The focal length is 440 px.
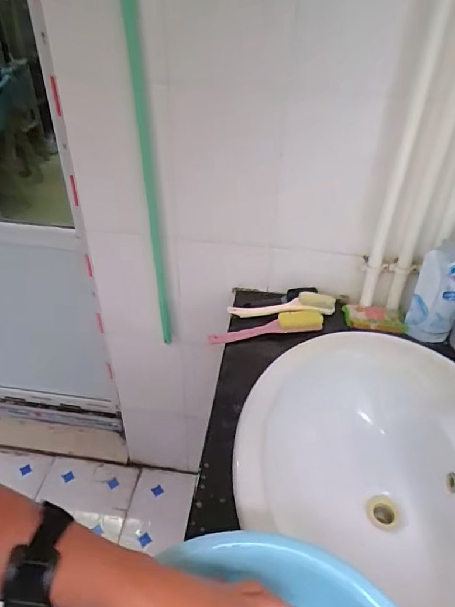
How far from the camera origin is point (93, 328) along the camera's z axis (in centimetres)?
130.0

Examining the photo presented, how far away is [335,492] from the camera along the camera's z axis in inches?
29.69

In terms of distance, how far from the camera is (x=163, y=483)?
1.431 m

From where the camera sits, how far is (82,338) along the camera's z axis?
1.340m

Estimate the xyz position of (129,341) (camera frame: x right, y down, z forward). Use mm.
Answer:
(-285, 110, 1296)

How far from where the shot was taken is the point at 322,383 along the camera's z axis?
0.764 metres

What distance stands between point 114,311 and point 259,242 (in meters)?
0.537

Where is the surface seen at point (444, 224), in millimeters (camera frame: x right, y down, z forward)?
(382, -138, 782)

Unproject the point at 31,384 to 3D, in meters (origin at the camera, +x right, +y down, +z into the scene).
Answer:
(-0.673, 0.279, 1.531)

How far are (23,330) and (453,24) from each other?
1313mm

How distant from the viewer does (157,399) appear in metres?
1.369

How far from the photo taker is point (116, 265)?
44.17 inches

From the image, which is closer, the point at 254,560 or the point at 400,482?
the point at 254,560

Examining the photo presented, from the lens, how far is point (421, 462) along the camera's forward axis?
0.728 m

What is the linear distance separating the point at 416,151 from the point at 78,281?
87.7 centimetres

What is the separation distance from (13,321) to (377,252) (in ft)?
3.593

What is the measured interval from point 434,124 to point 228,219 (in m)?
0.392

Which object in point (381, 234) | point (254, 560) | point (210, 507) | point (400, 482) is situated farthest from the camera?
point (381, 234)

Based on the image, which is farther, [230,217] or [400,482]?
[230,217]

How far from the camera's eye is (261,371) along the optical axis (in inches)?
30.79

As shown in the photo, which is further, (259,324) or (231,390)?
(259,324)

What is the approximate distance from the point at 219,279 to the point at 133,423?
2.188 ft

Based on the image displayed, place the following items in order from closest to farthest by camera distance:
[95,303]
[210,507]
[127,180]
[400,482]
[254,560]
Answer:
[254,560]
[210,507]
[400,482]
[127,180]
[95,303]
